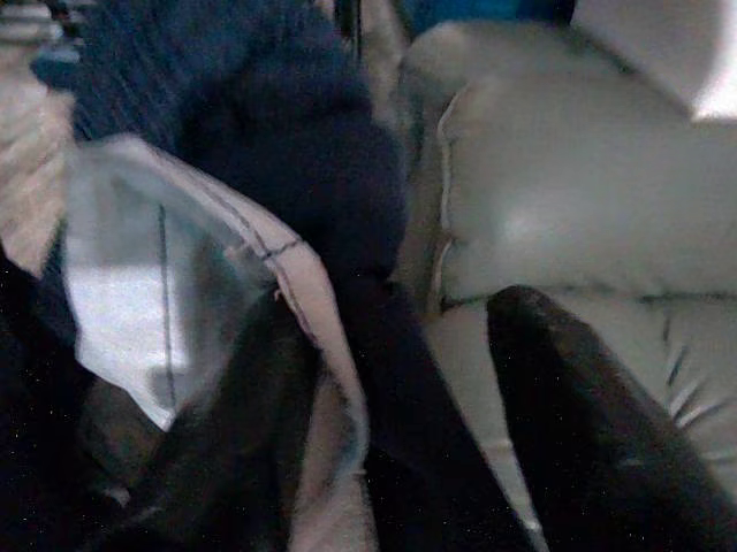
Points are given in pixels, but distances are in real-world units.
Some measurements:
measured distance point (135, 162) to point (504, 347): 3.1 in
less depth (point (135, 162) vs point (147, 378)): point (135, 162)
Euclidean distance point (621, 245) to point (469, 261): 6.0 in
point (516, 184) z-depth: 17.0 in
